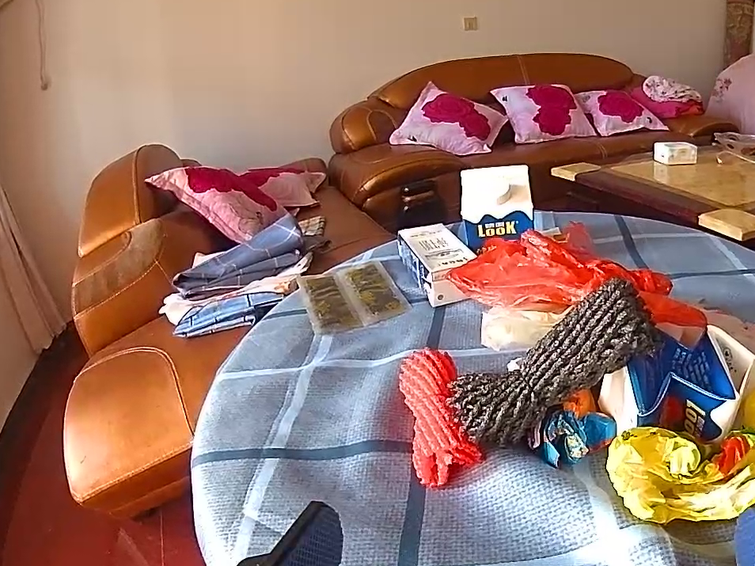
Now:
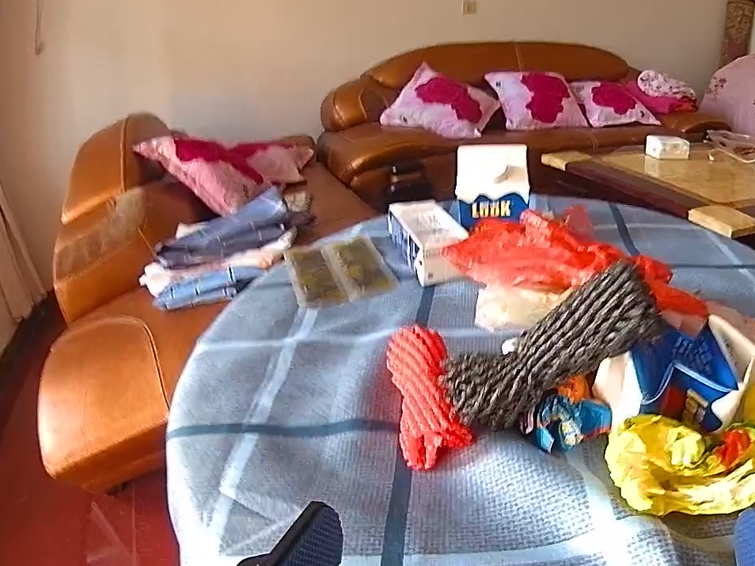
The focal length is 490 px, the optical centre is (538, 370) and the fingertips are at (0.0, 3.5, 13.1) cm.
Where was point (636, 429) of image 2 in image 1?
[633, 441]
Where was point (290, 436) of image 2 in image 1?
[309, 459]
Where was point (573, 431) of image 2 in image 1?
[578, 444]
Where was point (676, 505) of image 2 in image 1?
[678, 513]
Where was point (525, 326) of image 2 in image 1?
[529, 345]
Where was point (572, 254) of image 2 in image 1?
[572, 272]
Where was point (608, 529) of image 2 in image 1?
[611, 538]
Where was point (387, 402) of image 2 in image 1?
[400, 423]
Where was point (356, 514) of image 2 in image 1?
[372, 532]
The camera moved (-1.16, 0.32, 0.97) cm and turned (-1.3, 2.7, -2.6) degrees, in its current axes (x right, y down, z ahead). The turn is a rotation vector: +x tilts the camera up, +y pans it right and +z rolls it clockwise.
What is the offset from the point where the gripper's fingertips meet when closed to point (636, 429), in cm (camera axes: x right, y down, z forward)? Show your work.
Match in image 1: (633, 441)
Lens distortion: small
Without the rotation = (633, 441) rotated by (1.3, -2.7, 2.6) degrees = (606, 433)
Disparity in x = 606 - 636 = -30 px
Pixels from centre = 606 - 538 = 68 px
Depth = (focal length * move right - pixels from centre * move ahead) / disparity = (490 * (-1.16) - 68 * 0.97) / (-30) = (-568.4 - 65.96) / (-30) = -634.36 / (-30) = 21.1 cm
Right of the camera = (x - centre x) * depth / focal length = (636 - 538) * 21.1 / 490 = 4.2 cm
Down from the camera = (y - centre y) * depth / focal length = (429 - 370) * 21.1 / 490 = 2.5 cm
From the fingertips = (right, down, depth) - fingertips = (4.2, 2.5, 21.1) - (0.0, 3.5, 13.1) = (4.2, -1.0, 8.0) cm
If I closed now, would that point be between the fingertips? no
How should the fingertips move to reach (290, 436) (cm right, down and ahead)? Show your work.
Match in image 1: (309, 459)
Lens distortion: too large to triangulate
Estimated depth ≈ 27.9 cm
Right of the camera ≈ -15.7 cm
Down from the camera ≈ 4.2 cm
From the fingertips = (right, down, depth) - fingertips = (-15.7, 4.2, 27.9) - (0.0, 3.5, 13.1) = (-15.7, 0.7, 14.8) cm
If I closed now, would that point be between the fingertips? no
